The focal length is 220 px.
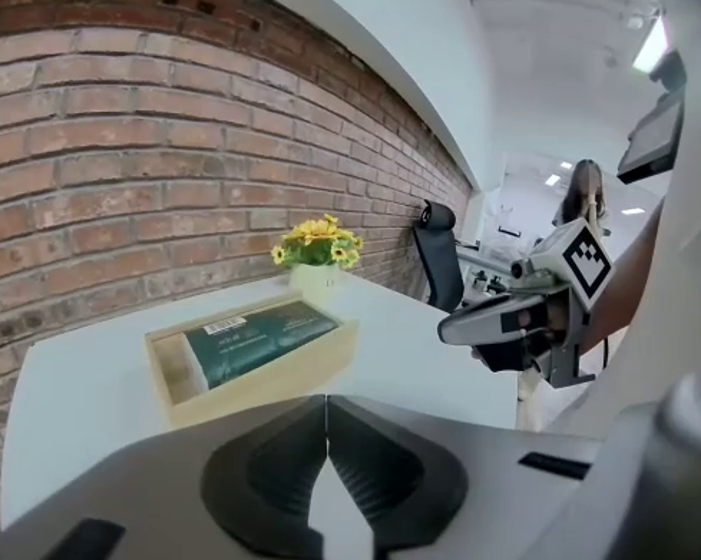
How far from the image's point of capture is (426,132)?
43.22 inches

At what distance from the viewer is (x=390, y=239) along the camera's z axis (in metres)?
1.12

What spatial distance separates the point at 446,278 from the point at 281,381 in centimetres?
121.0

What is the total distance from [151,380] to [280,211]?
46.4cm

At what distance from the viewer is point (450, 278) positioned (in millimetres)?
1266

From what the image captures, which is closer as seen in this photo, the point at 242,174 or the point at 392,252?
the point at 242,174

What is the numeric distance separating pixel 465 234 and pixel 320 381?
3.24 meters

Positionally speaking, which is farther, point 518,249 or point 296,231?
point 518,249

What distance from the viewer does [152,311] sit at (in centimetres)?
32.4

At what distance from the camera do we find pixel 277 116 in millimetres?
433

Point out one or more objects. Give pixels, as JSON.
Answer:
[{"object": "ceiling lamp", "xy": [650, 46]}]

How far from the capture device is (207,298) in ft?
1.35

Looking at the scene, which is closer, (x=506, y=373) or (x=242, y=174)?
(x=506, y=373)

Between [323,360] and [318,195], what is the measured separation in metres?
0.52

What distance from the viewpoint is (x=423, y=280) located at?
194.3 cm

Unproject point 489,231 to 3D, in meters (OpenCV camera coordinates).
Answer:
(1.199, -0.426, 1.707)

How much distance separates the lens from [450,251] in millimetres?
1373

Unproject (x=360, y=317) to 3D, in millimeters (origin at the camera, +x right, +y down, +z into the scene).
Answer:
(21, 78, 449)
